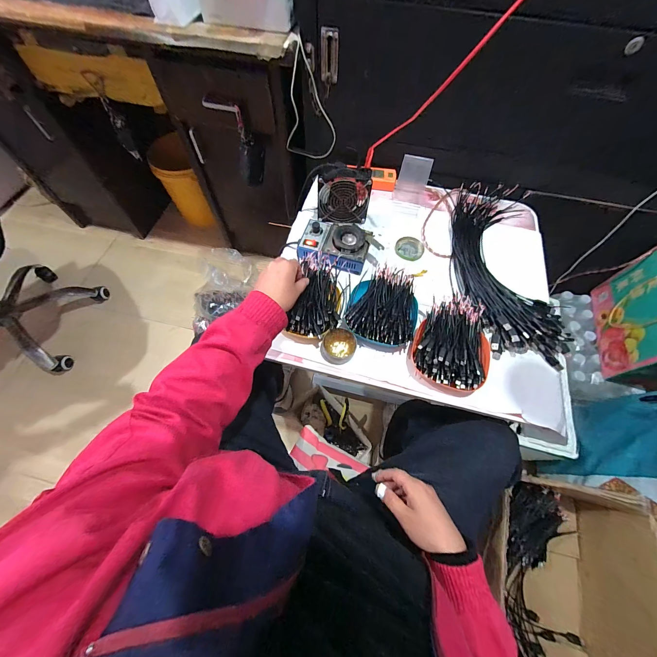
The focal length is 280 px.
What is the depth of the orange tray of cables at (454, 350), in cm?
52.3
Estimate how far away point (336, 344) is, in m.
0.526
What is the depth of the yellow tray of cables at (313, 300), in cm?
55.3
